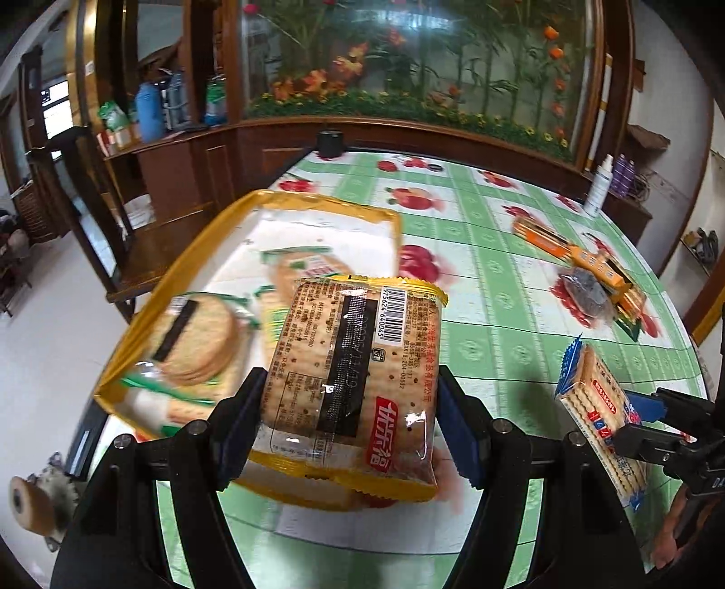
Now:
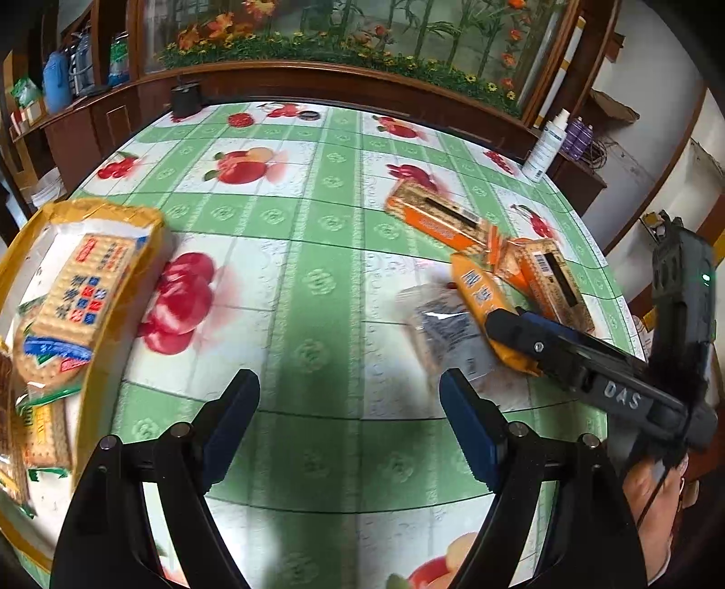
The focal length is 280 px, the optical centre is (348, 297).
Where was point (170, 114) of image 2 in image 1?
[315, 154]
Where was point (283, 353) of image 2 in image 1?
[491, 298]
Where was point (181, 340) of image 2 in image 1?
hidden
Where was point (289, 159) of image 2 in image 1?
[441, 198]
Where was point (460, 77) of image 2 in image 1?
[521, 130]
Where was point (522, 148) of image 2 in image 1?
[579, 191]
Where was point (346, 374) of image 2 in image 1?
[525, 311]
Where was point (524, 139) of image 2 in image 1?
[580, 183]
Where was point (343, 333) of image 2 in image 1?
[517, 292]
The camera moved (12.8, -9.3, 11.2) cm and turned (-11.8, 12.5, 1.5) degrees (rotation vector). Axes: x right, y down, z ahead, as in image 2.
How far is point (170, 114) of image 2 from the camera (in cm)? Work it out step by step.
Match in image 1: (315, 154)
Lens distortion: too large to triangulate
Estimated depth ≈ 35.4 cm
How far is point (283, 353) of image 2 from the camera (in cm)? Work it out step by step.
Match in image 1: (491, 298)
Lens distortion: too large to triangulate
Estimated depth ≈ 16.9 cm
